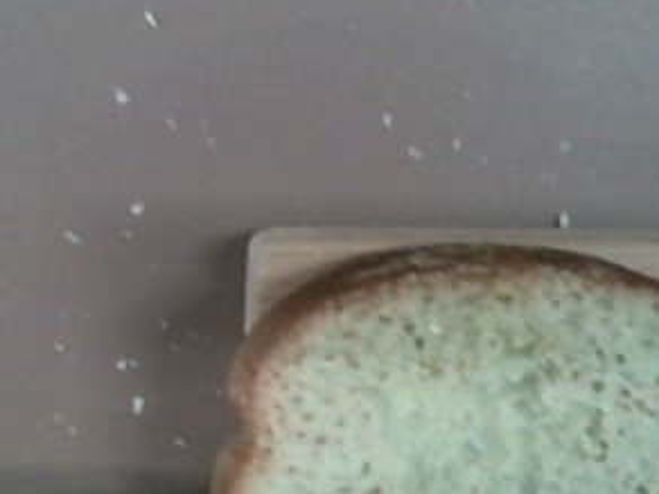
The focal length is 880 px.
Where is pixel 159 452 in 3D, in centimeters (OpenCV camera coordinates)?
(-3.9, 4.7, 19.6)

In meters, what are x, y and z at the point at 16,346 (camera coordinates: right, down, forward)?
(-0.069, 0.022, 0.186)

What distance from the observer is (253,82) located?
184 mm

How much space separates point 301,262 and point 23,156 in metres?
0.06

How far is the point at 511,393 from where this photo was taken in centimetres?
17.7

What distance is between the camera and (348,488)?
17.3cm

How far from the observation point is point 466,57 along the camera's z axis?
0.19 meters

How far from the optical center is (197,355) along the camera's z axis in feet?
0.64

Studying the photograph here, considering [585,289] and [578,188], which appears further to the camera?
[578,188]

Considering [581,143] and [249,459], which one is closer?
[249,459]

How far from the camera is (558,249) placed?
191 mm

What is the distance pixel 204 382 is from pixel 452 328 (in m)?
0.06

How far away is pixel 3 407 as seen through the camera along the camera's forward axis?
18.8 centimetres

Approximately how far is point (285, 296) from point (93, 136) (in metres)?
0.05

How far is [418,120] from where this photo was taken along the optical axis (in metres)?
0.19

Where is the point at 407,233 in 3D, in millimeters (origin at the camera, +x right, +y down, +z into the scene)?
(16, -3, 191)

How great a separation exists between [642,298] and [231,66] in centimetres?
9.4

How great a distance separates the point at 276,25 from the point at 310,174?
0.03 meters

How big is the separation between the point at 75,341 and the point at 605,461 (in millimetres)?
114

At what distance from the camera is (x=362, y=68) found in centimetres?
18.8

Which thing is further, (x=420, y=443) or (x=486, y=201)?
(x=486, y=201)
